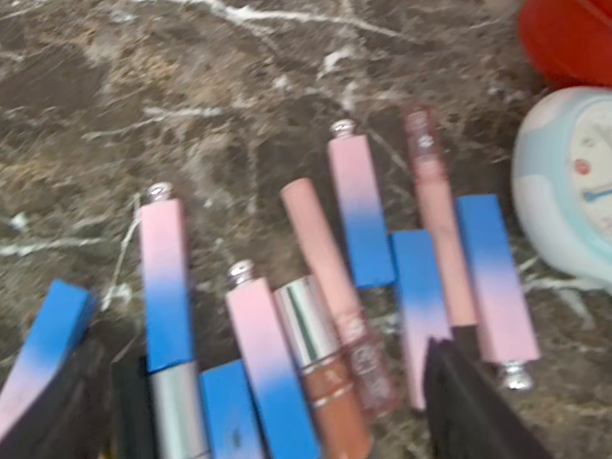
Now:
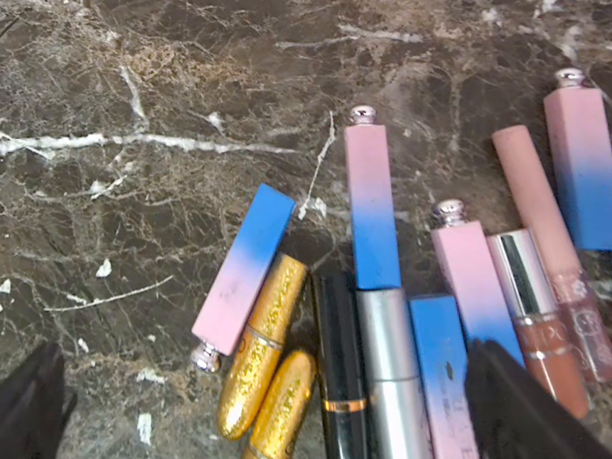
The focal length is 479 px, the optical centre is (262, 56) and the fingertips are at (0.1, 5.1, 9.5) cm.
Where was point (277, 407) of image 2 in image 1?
out of view
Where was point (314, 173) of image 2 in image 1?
[118, 259]
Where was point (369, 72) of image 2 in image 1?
[173, 150]
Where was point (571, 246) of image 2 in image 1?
[350, 287]
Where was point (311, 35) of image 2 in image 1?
[118, 122]
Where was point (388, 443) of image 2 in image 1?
out of view
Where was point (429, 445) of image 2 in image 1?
out of view
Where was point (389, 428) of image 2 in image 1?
out of view
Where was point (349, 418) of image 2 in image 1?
out of view
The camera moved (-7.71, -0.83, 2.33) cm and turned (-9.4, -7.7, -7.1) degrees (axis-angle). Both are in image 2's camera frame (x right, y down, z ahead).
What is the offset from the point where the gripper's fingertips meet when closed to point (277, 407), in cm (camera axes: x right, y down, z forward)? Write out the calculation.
Same point in image 1: out of view, so can't triangulate
Estimated depth ≈ 20.6 cm
Right of the camera ≈ 0.6 cm
Down from the camera ≈ 14.1 cm
From the fingertips = (right, down, depth) − fingertips = (0.6, 14.1, 20.6) − (0.1, 5.1, 9.5) = (0.5, 9.0, 11.1) cm
Is that point where the fingertips would close? no
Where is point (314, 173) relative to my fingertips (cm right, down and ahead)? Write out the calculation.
Same point in image 1: (118, 259)
Lens distortion: small
Without the rotation = (118, 259) rotated by (9.4, 7.7, 7.1) degrees = (174, 153)
Shift in x = 174 − 314 = -140 px
Pixels from centre = 174 − 262 = -88 px
Depth = (focal length × move right − pixels from centre × move ahead) / shift = (479 × (-7.71) − (-88) × 2.33) / (-140) = (-3693.09 − (-205.04)) / (-140) = -3488.05 / (-140) = 24.9 cm
Right of the camera ≈ 2.7 cm
Down from the camera ≈ 5.7 cm
From the fingertips = (right, down, depth) − fingertips = (2.7, 5.7, 24.9) − (0.1, 5.1, 9.5) = (2.6, 0.6, 15.4) cm
Is that point where the fingertips would close? no
